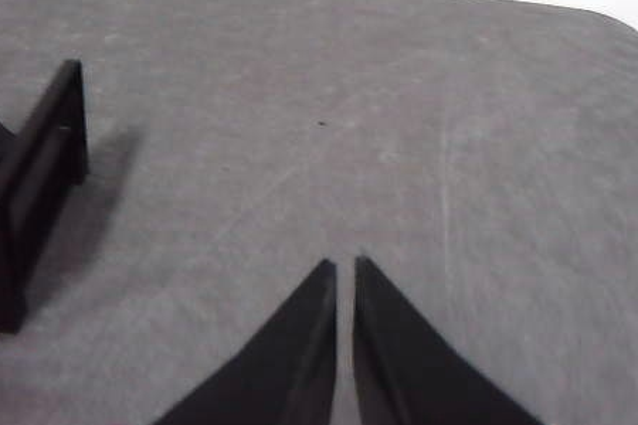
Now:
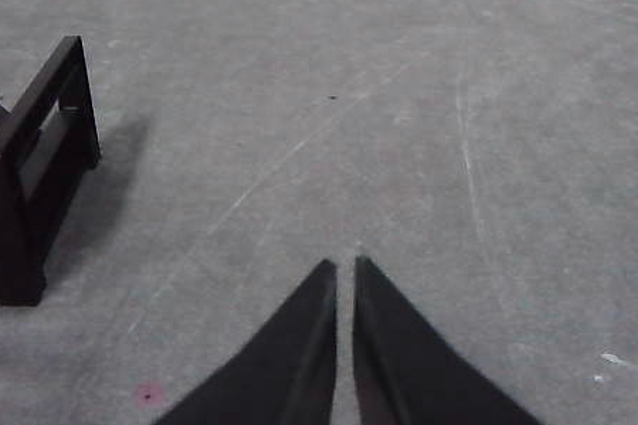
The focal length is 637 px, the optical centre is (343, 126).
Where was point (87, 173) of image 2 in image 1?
[73, 189]
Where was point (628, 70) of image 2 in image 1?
[611, 118]
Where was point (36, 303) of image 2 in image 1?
[15, 331]
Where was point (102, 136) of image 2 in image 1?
[92, 147]
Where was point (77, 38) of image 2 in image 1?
[77, 63]
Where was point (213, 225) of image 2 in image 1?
[193, 258]
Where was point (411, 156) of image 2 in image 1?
[392, 197]
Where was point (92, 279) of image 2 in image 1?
[72, 309]
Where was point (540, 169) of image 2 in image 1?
[514, 223]
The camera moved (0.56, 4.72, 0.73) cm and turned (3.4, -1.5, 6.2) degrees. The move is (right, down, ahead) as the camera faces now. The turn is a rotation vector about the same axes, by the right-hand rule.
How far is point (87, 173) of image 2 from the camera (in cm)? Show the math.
Match in image 1: (73, 189)
Lens distortion: small
Without the rotation = (73, 189) rotated by (-3.4, 1.5, -6.2) degrees = (100, 254)
Disparity in y = 254 - 173 = 81 px
Pixels from centre = 254 - 126 = 128 px
Depth = (focal length * move down - pixels from centre * move ahead) / disparity = (637 * 4.72 - 128 * 0.73) / 81 = (3006.64 - 93.44) / 81 = 2913.2 / 81 = 36.0 cm
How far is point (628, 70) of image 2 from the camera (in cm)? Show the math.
Match in image 1: (611, 118)
Lens distortion: small
Without the rotation = (611, 118) rotated by (-3.4, 1.5, -6.2) degrees = (630, 126)
Disparity in y = 126 - 70 = 56 px
Pixels from centre = 126 - 126 = 0 px
Depth = (focal length * move down - pixels from centre * move ahead) / disparity = (637 * 4.72 - 0 * 0.73) / 56 = (3006.64 - 0) / 56 = 3006.64 / 56 = 53.7 cm
